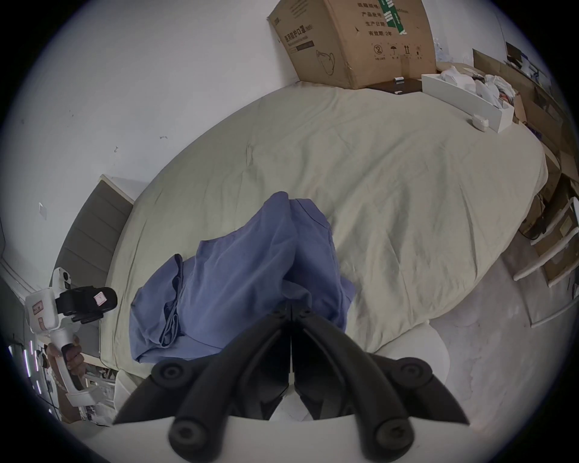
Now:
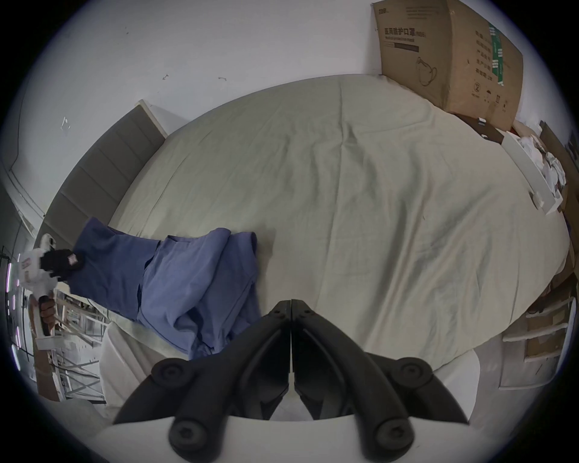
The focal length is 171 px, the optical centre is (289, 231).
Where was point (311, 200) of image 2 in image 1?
[218, 228]
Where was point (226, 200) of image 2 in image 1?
[171, 247]
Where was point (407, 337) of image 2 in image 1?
hidden
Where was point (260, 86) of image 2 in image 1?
[197, 134]
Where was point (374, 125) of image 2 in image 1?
[274, 138]
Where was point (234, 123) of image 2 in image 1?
[177, 178]
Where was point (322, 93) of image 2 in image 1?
[241, 124]
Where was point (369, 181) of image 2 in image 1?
[260, 194]
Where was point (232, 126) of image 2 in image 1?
[175, 181]
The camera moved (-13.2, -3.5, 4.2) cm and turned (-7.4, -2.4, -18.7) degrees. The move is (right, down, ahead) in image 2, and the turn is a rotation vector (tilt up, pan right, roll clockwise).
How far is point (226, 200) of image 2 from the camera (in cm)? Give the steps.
In image 1: (171, 247)
Lens distortion: too large to triangulate
Depth by eye ~ 29.8 cm
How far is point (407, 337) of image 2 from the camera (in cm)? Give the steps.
In image 1: hidden, so can't triangulate
Depth by eye ~ 13.0 cm
